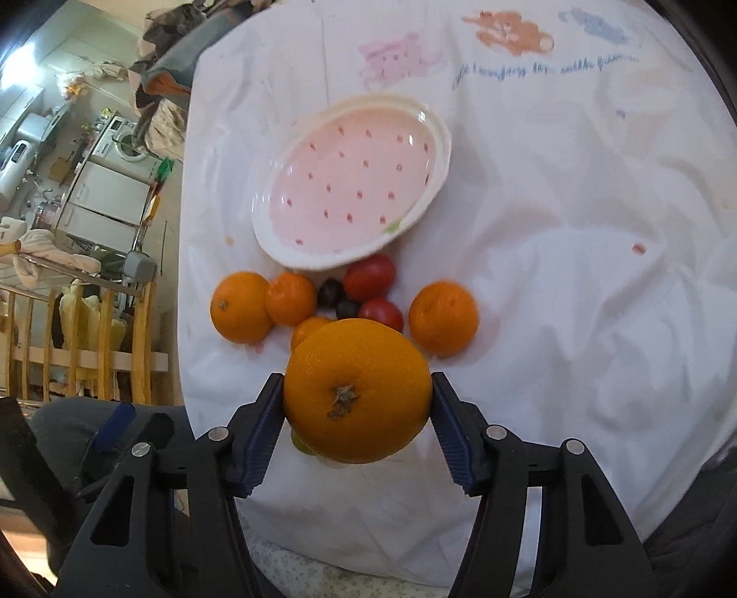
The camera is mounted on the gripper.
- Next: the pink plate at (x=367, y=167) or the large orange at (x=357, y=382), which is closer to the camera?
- The large orange.
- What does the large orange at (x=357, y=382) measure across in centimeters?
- 5.7 centimetres.
